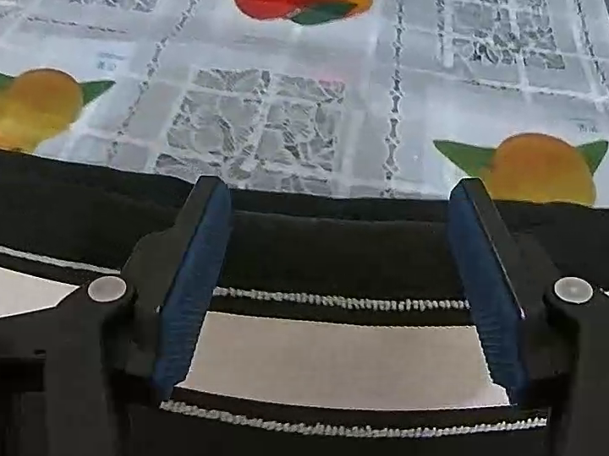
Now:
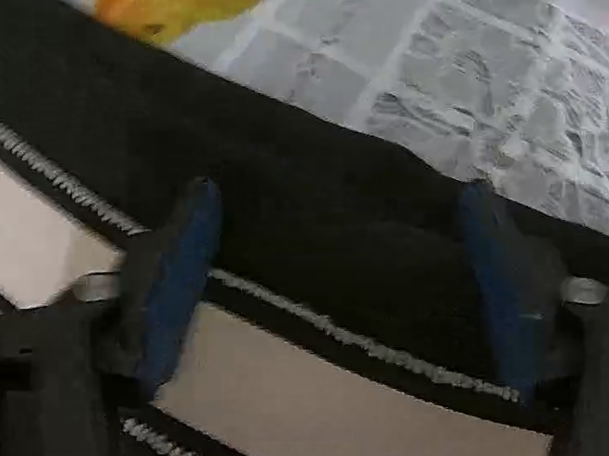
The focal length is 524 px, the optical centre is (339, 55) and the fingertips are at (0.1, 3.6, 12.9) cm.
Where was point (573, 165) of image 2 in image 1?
[293, 166]
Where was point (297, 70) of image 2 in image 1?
[106, 153]
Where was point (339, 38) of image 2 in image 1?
[128, 129]
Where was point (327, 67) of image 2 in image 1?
[123, 147]
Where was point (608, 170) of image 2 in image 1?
[320, 162]
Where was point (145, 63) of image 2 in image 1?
[20, 162]
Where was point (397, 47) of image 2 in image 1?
[165, 125]
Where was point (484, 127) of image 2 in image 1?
[228, 158]
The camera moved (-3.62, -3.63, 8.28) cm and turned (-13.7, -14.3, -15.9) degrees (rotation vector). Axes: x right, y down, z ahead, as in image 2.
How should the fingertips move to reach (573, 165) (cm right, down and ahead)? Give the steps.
Same point in image 1: (293, 166)
Lens distortion: too large to triangulate
Depth: about 13.6 cm
Right of the camera: about 6.6 cm
Down from the camera: about 3.1 cm
Offset = (right, down, depth) - fingertips = (6.6, 3.1, 13.6) - (0.1, 3.6, 12.9) = (6.5, -0.5, 0.7) cm
If I closed now, would that point be between the fingertips? no
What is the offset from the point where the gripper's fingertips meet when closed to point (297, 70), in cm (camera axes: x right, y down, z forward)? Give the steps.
Same point in image 1: (106, 153)
Lens distortion: noticeable, but triangulation still works here
Corrected for the turn = (106, 153) rotated by (13.7, 14.3, 15.9) degrees = (250, -20)
Shift in y = -20 - 70 = -90 px
Pixels from centre = -20 - 55 = -75 px
Depth = (focal length * move down - pixels from centre * move ahead) / shift = (524 * (-3.63) - (-75) * 8.28) / (-90) = (-1902.12 - (-621)) / (-90) = -1281.12 / (-90) = 14.2 cm
Right of the camera = (x - centre x) * depth / focal length = (297 - 339) * 14.2 / 524 = -1.1 cm
Down from the camera = (y - centre y) * depth / focal length = (70 - 55) * 14.2 / 524 = 0.4 cm
Offset = (right, down, depth) - fingertips = (-1.1, 0.4, 14.2) - (0.1, 3.6, 12.9) = (-1.2, -3.2, 1.3) cm
If I closed now, would that point be between the fingertips? no
